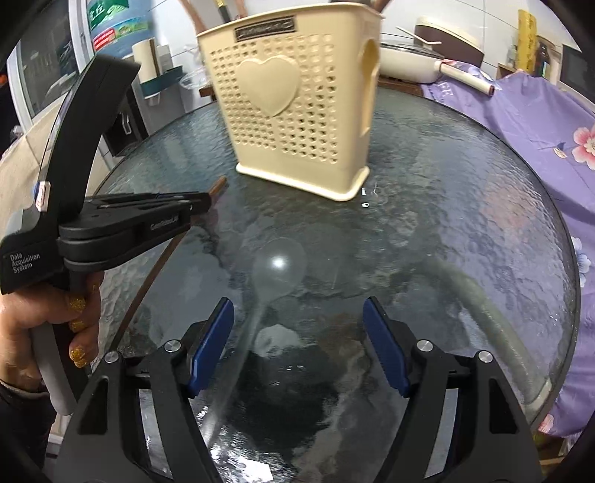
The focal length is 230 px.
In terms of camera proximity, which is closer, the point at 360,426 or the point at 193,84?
the point at 360,426

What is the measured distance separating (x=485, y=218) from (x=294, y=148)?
0.198m

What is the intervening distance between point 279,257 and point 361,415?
0.119 metres

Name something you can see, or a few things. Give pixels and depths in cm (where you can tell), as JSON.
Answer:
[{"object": "holder", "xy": [298, 112], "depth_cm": 15.1}, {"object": "purple flowered cloth", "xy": [528, 123]}, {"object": "clear plastic spoon", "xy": [277, 268]}, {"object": "cream pan", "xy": [413, 63], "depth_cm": 45.8}, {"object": "chopstick", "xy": [218, 186], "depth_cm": 22.5}]

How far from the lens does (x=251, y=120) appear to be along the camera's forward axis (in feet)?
0.587

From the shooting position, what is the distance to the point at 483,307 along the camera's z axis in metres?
0.119

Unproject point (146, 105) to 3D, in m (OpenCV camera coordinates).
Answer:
(-0.576, -0.514, 0.621)

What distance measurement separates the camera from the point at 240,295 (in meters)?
0.147

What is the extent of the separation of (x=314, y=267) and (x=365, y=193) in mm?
92

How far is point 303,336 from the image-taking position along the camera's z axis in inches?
4.98

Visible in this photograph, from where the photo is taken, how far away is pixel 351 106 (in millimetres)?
129

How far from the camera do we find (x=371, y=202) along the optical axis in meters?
0.194

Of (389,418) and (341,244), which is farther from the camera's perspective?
(341,244)

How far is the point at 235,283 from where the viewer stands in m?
0.154

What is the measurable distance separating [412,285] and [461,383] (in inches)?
3.45

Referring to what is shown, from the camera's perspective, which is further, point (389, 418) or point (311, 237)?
point (311, 237)

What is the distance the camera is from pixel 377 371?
108mm

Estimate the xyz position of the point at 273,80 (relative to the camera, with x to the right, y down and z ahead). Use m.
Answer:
(-0.017, -0.114, 0.135)
